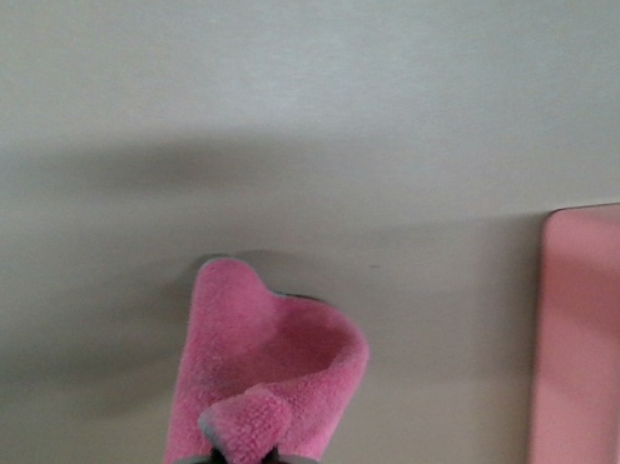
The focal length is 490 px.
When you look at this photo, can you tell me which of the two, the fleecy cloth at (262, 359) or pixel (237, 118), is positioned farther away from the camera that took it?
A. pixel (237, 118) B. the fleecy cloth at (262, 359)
A
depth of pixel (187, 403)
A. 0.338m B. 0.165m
B
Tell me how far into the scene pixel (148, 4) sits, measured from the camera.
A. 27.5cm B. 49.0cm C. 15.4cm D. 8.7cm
A
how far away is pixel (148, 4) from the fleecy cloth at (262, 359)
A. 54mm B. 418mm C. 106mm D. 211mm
D
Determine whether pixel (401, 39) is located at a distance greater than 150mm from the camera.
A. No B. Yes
B
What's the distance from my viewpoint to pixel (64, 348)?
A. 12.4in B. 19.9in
A
